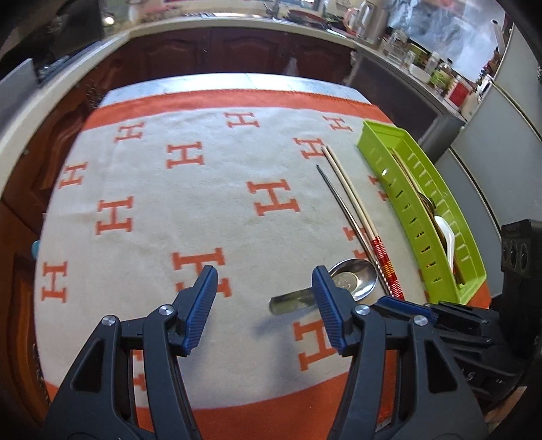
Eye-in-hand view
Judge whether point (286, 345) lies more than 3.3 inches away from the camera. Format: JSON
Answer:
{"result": true}
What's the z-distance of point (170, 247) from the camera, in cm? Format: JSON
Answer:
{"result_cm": 17.3}
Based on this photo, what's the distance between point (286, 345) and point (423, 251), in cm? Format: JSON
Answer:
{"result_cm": 19.2}
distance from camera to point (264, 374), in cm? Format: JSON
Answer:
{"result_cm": 12.8}
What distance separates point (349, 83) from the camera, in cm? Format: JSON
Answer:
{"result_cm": 90.1}
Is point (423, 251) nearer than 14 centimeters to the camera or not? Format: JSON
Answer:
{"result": false}
